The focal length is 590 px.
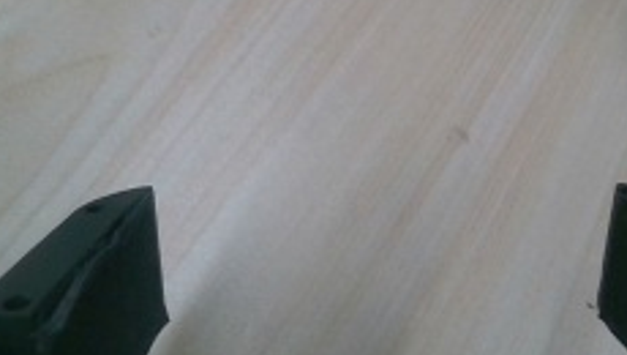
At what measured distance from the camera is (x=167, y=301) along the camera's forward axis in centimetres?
13.1

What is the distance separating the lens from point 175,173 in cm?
14.3

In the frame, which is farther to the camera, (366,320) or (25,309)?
(366,320)

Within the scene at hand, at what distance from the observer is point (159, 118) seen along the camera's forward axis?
149 mm

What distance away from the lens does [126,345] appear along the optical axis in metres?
0.08

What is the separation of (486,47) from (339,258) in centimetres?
8.0

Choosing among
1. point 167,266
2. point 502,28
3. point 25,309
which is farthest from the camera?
point 502,28

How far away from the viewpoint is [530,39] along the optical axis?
17.9 cm

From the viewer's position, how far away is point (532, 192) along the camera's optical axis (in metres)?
0.16

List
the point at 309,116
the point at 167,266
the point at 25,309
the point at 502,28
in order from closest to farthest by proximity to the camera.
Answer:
the point at 25,309
the point at 167,266
the point at 309,116
the point at 502,28

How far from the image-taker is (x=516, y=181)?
158 mm

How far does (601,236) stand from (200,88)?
112 mm

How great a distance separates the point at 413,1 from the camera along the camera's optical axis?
178 mm

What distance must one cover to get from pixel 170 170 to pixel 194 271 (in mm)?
26

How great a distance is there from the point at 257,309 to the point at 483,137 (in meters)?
0.08

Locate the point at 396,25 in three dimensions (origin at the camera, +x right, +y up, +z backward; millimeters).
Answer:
(24, 44, -173)

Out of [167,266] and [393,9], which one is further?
[393,9]

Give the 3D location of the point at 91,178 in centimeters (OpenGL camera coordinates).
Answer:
(-5.2, 0.0, -14.0)

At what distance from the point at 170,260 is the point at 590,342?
103 mm

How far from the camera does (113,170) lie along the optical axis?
141mm

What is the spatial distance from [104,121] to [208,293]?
5.0 centimetres

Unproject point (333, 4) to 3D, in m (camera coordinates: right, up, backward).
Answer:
(0.006, 0.050, -0.172)
